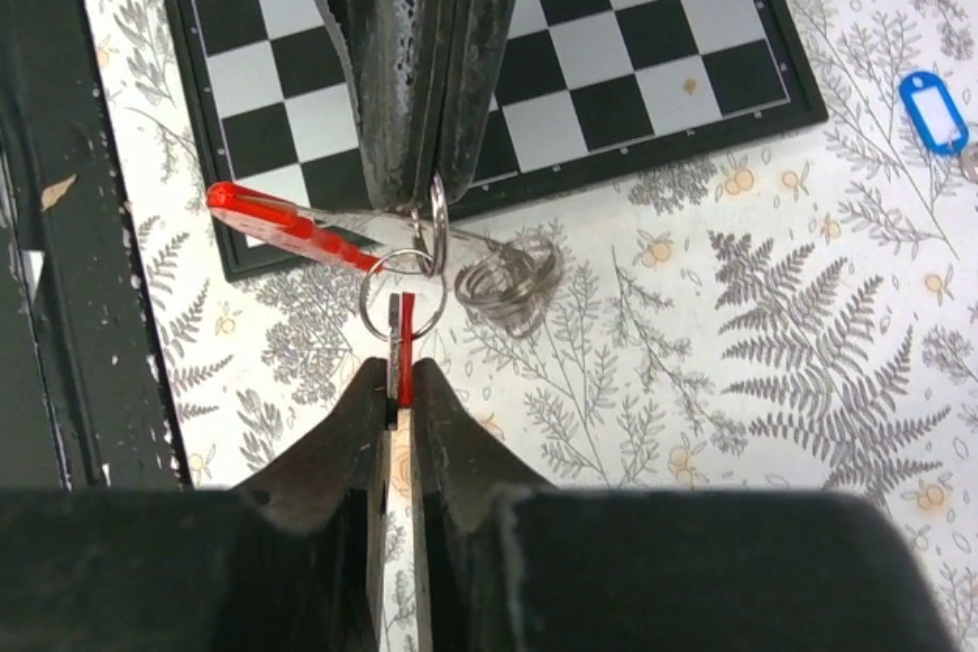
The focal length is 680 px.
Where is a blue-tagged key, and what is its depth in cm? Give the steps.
Pixel: (936, 120)
Endpoints: (912, 73), (957, 155)
Apparent size = sqrt((957 - 912)^2 + (155 - 73)^2) = 94 px
Physical size ≈ 5.0 cm
Distance = focal length * physical size / apparent size = 680 * 5.0 / 94 = 36.2 cm
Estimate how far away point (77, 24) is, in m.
0.390
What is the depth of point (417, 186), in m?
0.107
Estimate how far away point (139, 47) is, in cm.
38.6
